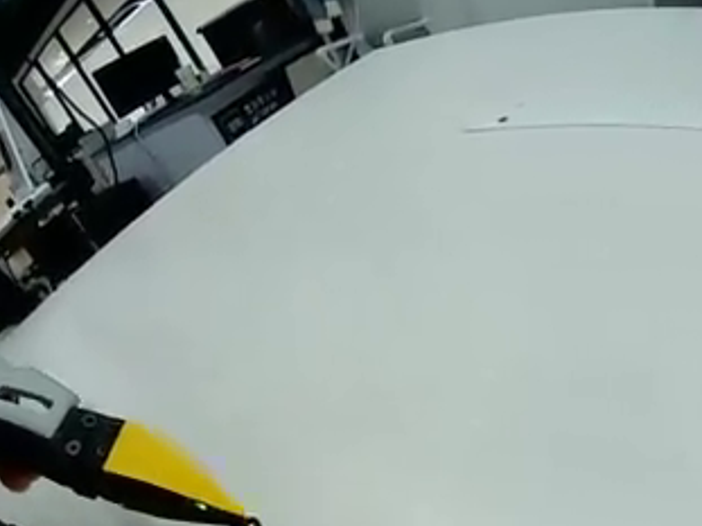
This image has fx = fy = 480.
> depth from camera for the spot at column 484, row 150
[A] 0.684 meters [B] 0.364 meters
B
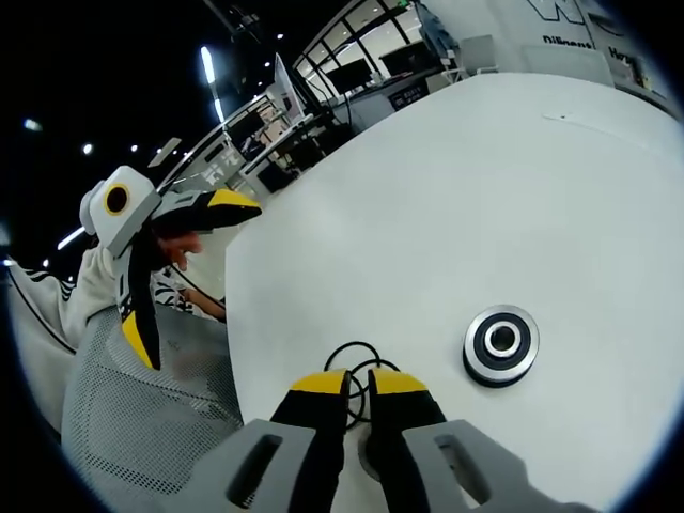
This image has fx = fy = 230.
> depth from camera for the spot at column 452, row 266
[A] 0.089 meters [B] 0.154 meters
B
